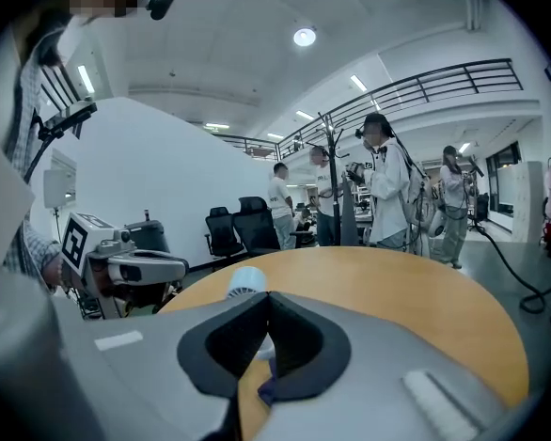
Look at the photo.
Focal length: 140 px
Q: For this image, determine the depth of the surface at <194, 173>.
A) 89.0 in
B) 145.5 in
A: A
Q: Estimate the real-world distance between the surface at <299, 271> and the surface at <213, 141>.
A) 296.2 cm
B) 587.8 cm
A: A
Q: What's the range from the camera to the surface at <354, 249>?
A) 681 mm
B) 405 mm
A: A
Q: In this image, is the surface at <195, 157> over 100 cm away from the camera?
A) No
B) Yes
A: B
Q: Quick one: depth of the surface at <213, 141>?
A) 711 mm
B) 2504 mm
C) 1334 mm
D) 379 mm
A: B
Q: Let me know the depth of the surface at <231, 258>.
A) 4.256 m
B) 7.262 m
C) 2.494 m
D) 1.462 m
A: C
